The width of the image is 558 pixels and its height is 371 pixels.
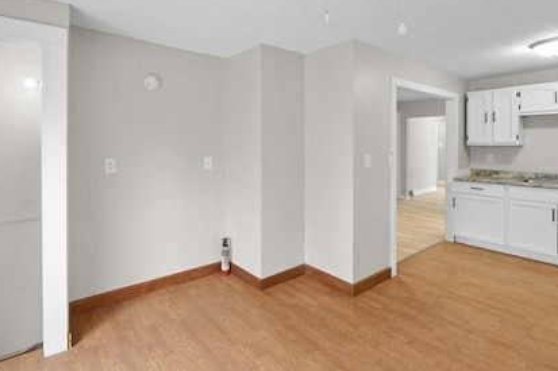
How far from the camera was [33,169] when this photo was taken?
288 centimetres

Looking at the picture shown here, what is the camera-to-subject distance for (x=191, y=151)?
10.4ft

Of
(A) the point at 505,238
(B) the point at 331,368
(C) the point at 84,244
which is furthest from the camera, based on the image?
(A) the point at 505,238

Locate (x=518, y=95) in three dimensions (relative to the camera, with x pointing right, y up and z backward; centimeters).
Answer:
(307, 117, -375)

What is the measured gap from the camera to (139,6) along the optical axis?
2.10 meters

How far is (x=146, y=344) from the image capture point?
7.66 feet

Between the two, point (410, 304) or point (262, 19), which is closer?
point (262, 19)

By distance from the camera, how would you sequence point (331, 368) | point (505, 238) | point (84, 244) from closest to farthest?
point (331, 368), point (84, 244), point (505, 238)

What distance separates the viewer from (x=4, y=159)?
276cm

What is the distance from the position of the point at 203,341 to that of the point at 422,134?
785 centimetres

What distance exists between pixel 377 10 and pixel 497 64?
2.29 meters

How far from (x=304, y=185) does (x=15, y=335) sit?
9.43 feet

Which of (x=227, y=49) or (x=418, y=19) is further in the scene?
(x=227, y=49)

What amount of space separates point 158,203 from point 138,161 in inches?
17.1

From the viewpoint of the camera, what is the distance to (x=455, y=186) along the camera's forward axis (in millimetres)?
4185

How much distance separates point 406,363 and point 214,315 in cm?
145

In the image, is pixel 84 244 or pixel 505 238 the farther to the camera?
pixel 505 238

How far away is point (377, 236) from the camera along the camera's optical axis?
10.3ft

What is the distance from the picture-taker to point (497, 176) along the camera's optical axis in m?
4.23

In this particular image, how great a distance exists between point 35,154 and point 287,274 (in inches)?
99.4

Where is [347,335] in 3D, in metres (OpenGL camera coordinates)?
(0.51, -1.05, -2.37)

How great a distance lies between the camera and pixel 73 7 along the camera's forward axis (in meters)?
2.14

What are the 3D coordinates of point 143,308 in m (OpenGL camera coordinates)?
(-1.11, -0.99, -2.81)
